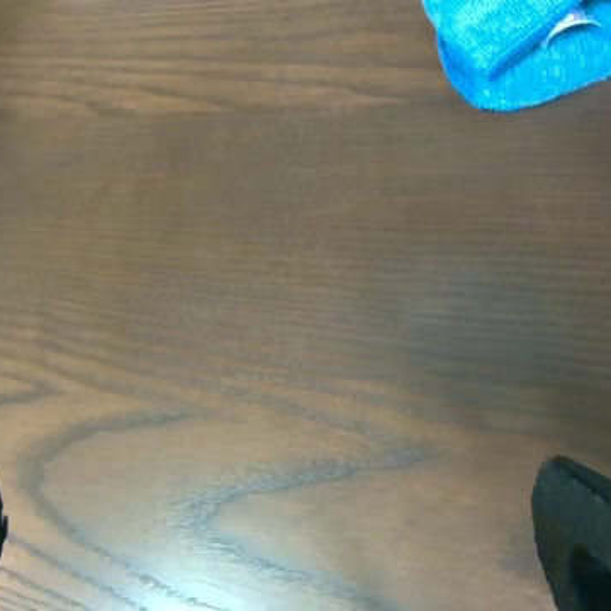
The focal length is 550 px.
Question: How much further along its pointing direction must the tool tip go to reach the level of the blue cloth at (516, 67) (cm)? No need to be exact.
Answer: 21

Question: In the picture from the camera on the wrist, what's the up/down difference between the blue cloth at (516, 67) and the gripper's direction line (cm)? No need to be exact. Count up as positive.
Answer: 7

Question: Relative to the gripper, is the blue cloth at (516, 67) on the left? Yes or no?
Answer: No

